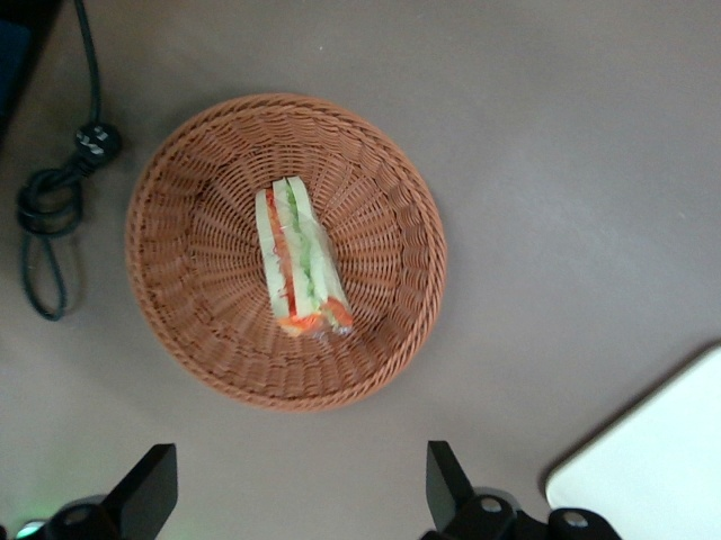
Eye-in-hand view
Judging from the image, how far is point (564, 124) from the sandwich at (300, 257)? Report lengths in m. Answer in a sentence. Not visible? Then just say 'can't see it'. The 3D distance between point (564, 124) and the sandwich at (300, 257) comes to 0.272 metres.
What's the depth to point (325, 357)? Report lengths in m. Answer in a sentence. The depth of point (325, 357) is 0.445 metres.
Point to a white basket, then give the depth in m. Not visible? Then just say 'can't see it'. can't see it
Locate the basket and estimate the distance from the camera (m). Not visible? Then just say 'can't see it'. (179, 271), 0.424 metres
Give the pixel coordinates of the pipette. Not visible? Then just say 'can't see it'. can't see it
